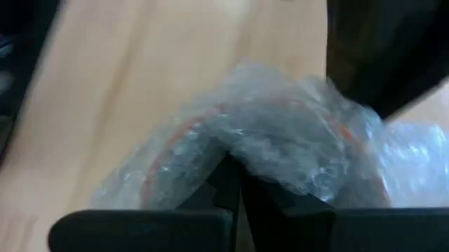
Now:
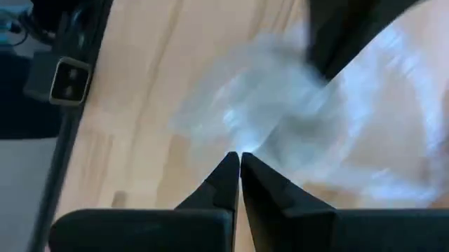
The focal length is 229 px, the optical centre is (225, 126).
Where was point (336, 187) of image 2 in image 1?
out of view
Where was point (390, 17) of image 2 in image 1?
moved
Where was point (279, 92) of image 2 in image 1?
hidden
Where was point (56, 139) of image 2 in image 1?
out of view
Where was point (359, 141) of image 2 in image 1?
hidden
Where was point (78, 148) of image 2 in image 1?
out of view
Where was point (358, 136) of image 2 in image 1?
hidden
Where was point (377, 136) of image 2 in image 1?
hidden
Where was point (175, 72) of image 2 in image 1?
[98, 124]
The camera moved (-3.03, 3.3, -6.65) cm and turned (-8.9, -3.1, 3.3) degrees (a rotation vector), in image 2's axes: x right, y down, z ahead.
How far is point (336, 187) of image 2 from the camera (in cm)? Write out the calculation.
Same point in image 1: out of view, so can't triangulate
Depth by eye ≈ 23.5 cm
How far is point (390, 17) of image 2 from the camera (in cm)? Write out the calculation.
Same point in image 1: it moved, so can't triangulate
Depth by eye ≈ 10.8 cm
